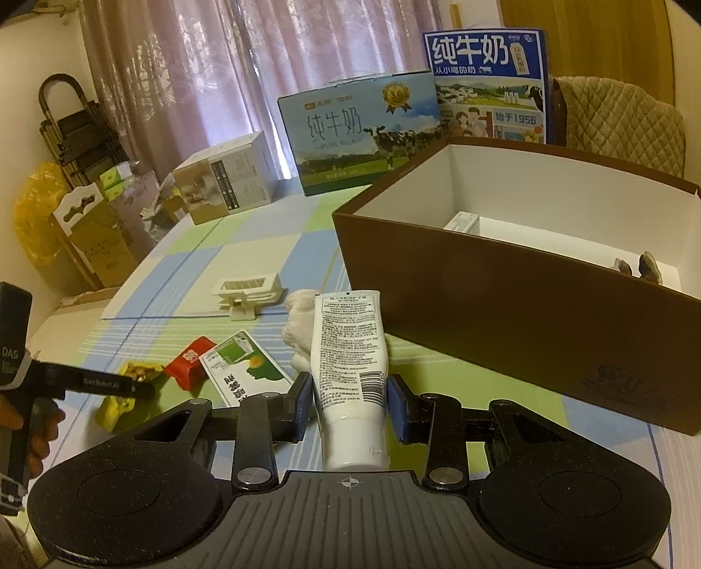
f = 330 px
In camera coordinates, the printed back label near 350,349 has a depth of 14.7 cm.
The spot at pixel 285,80 sits 122.4 cm from the camera.
In this photo, of the spot at pixel 438,424 and the spot at pixel 325,119, the one closer to the camera is the spot at pixel 438,424.
Comparing the spot at pixel 235,217 with the spot at pixel 373,220, the object at greater depth is the spot at pixel 235,217.
The image puts the spot at pixel 228,192 at a depth of 58.9 cm.
From the spot at pixel 228,192 to the printed back label near 350,349 it is 55.7 cm.
By my estimate, the spot at pixel 484,344 is 23.0 cm from the camera.
